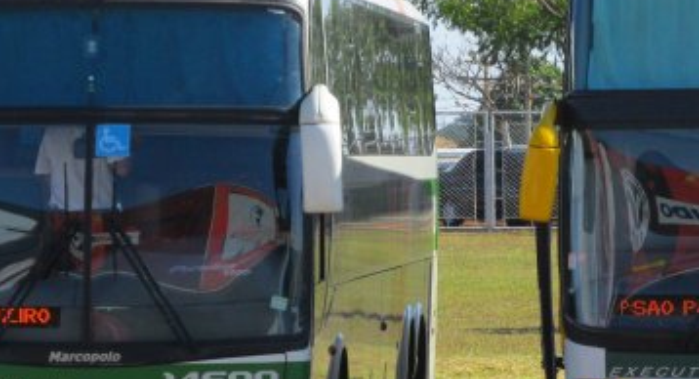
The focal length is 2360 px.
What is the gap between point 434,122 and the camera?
18900mm

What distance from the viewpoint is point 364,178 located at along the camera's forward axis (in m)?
14.6

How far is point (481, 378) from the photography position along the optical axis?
21143 millimetres

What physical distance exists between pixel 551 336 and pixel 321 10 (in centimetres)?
244

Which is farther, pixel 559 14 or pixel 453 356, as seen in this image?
pixel 559 14

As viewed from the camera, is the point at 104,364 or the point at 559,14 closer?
the point at 104,364

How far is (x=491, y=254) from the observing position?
140 ft

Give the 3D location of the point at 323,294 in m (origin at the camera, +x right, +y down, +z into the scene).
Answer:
(-0.14, 0.57, 12.81)

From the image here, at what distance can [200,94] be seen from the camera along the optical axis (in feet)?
40.6

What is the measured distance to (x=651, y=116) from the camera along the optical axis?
38.9ft

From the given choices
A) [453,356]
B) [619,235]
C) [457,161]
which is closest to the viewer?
[619,235]

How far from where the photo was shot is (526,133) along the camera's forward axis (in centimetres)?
5057

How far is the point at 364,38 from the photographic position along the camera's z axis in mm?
15032

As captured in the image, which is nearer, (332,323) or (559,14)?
(332,323)

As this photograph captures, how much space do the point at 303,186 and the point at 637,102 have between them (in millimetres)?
1758

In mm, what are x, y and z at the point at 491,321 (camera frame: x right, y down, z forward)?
(1685, 1569, 28099)

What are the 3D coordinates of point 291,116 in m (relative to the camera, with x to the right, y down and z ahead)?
(-0.30, -0.38, 12.31)

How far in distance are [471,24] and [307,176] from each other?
4723cm

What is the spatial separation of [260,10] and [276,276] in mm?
1416

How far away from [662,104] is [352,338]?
3.02 m

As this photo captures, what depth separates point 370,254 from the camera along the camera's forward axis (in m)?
14.8

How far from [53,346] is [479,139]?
38.4 m

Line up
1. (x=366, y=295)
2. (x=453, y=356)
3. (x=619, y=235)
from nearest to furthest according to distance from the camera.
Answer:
(x=619, y=235), (x=366, y=295), (x=453, y=356)
